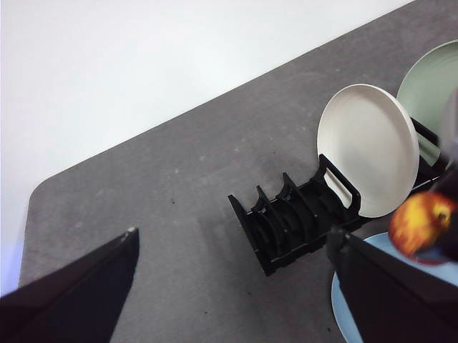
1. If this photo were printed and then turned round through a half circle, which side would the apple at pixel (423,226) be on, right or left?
Left.
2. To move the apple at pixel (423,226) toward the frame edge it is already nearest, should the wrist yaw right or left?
Left.
